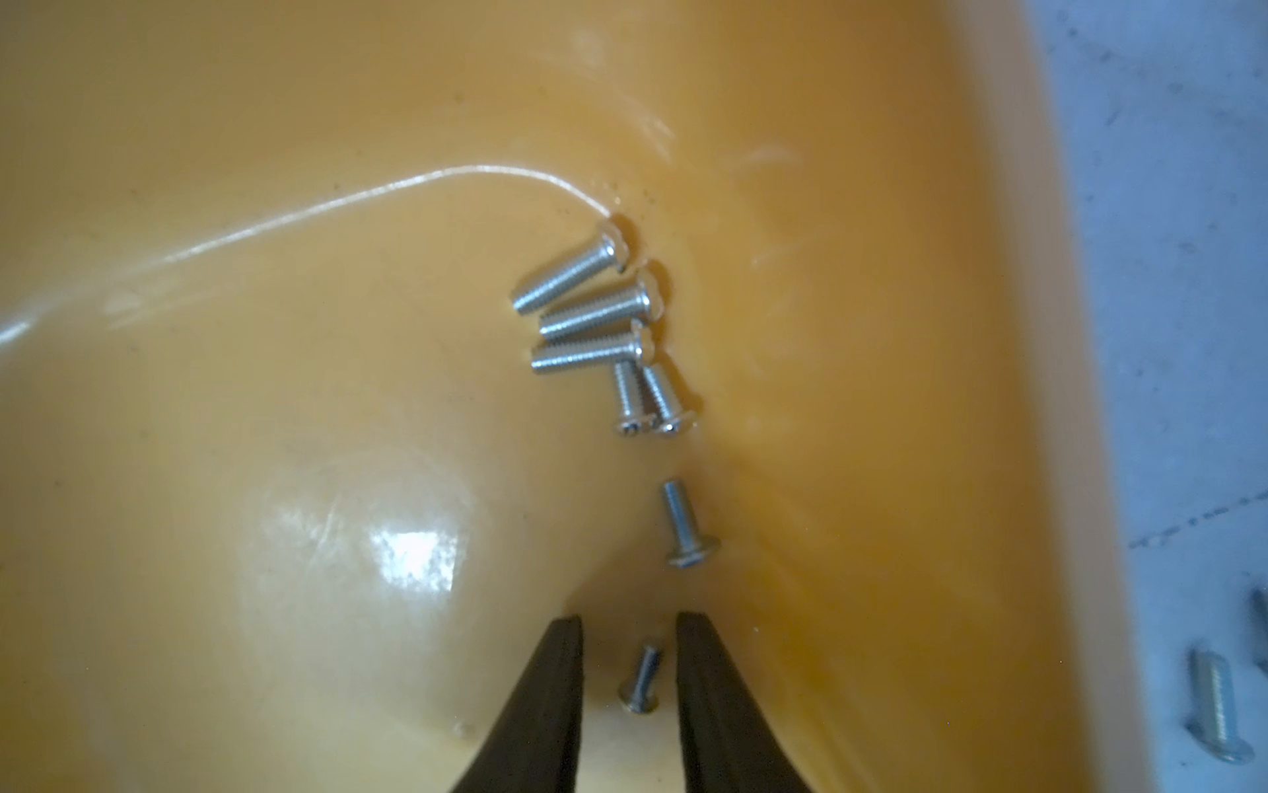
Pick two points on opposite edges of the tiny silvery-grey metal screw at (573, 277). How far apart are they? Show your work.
Real size ≈ 2.2 cm
Edge pixels: (531, 311), (622, 238)
Apparent size = sqrt((622 - 531)^2 + (311 - 238)^2) = 117 px
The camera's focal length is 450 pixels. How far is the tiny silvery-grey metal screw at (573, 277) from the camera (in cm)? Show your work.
Distance from the camera = focal length * real size / apparent size = 450 * 2.2 / 117 = 8.5 cm
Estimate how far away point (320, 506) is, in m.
0.088
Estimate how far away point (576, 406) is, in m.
0.090
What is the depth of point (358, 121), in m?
0.080
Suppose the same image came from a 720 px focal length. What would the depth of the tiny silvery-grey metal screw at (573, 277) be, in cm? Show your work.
Distance from the camera = focal length * real size / apparent size = 720 * 2.2 / 117 = 13.5 cm
